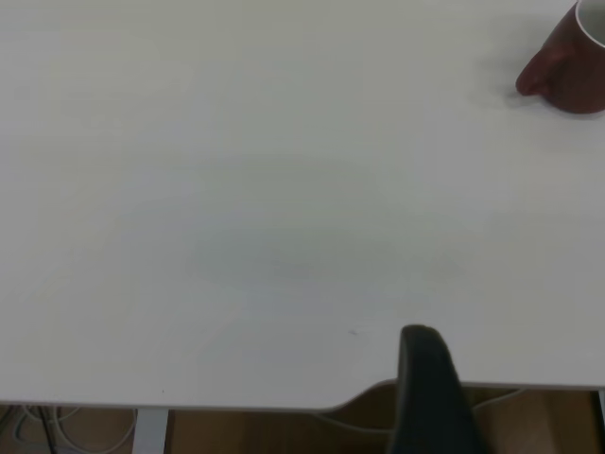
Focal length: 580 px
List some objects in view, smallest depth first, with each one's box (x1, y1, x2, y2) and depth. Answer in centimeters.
1. dark red mug: [516, 0, 605, 114]; 55.5 cm
2. white cable: [52, 407, 136, 454]; 117.1 cm

